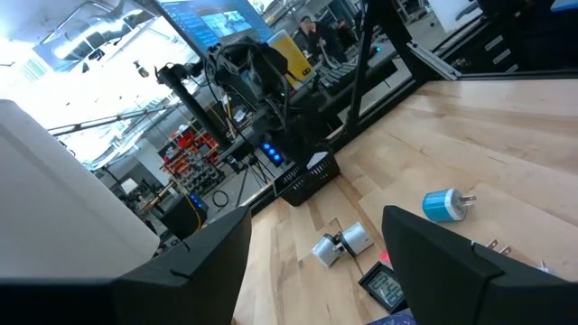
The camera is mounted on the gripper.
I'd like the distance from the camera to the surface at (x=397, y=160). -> 50.9 cm
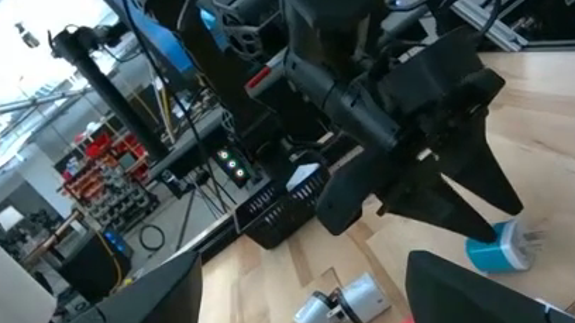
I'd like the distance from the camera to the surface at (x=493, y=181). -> 34.0 cm
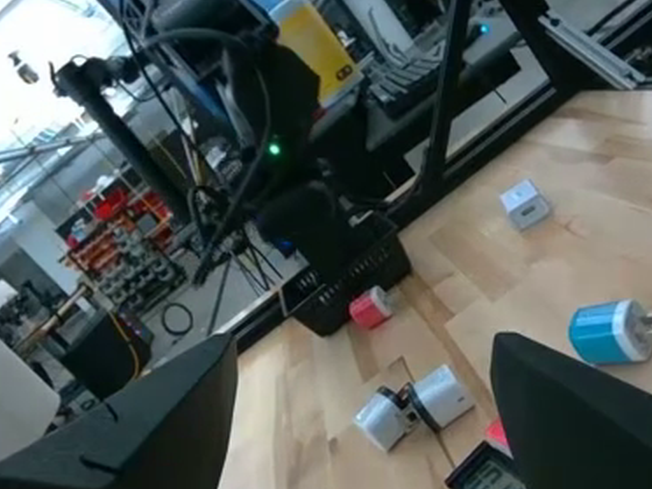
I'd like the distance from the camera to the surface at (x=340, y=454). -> 43.4 cm
